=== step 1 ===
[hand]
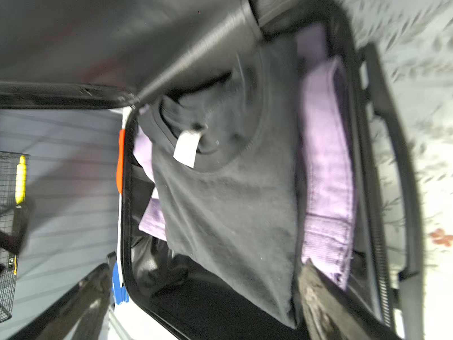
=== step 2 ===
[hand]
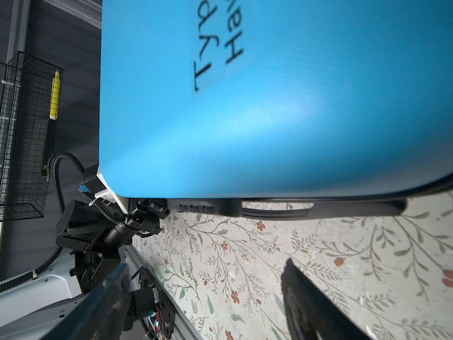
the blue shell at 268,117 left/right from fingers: Right 2 cm.
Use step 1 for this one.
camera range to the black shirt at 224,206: 20 cm.
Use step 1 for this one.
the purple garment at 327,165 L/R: Right.
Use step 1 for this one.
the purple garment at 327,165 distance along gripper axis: 7 cm.
